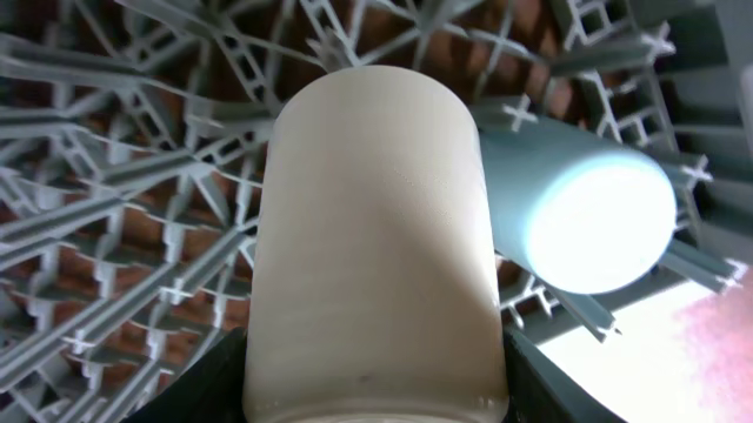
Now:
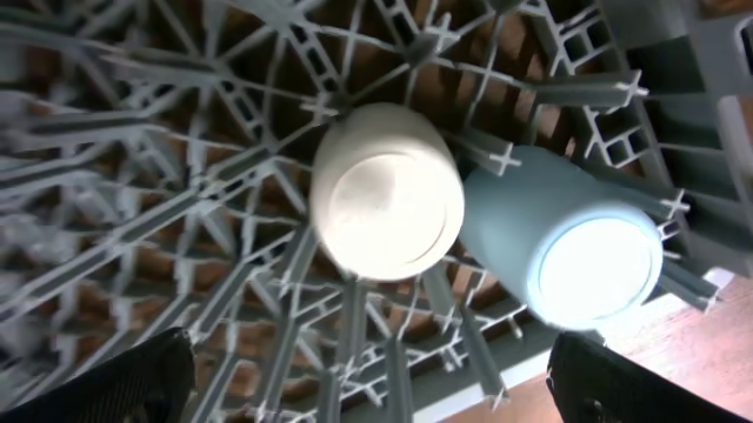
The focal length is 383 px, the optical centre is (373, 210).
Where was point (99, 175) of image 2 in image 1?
[89, 131]
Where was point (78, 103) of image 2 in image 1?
[73, 47]
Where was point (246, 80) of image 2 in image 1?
[251, 36]
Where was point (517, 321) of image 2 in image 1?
[517, 310]
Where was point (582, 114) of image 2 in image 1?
[596, 91]
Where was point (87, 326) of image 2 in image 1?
[67, 292]
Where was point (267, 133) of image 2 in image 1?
[270, 94]
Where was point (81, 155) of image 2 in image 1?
[74, 107]
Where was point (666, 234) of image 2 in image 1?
[676, 224]
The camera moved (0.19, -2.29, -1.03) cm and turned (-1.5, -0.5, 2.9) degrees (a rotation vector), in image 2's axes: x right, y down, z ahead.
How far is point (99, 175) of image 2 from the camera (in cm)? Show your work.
Match in image 1: (89, 131)
Lens distortion: small
Without the rotation = (89, 131) rotated by (1.5, 0.5, -2.9) degrees = (89, 135)
Disparity in y = 135 - 175 = -40 px
Pixels from centre = 135 - 210 = -75 px
Depth = (focal length · move down - pixels from centre · move ahead) / disparity = (383 · (-2.29) - (-75) · (-1.03)) / (-40) = (-877.07 - 77.25) / (-40) = -954.32 / (-40) = 23.9 cm
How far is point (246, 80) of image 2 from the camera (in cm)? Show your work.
Match in image 1: (251, 36)
Lens distortion: small
Without the rotation = (251, 36) rotated by (1.5, 0.5, -2.9) degrees = (244, 31)
Disparity in y = 31 - 80 = -49 px
Pixels from centre = 31 - 210 = -179 px
Depth = (focal length · move down - pixels from centre · move ahead) / disparity = (383 · (-2.29) - (-179) · (-1.03)) / (-49) = (-877.07 - 184.37) / (-49) = -1061.44 / (-49) = 21.7 cm
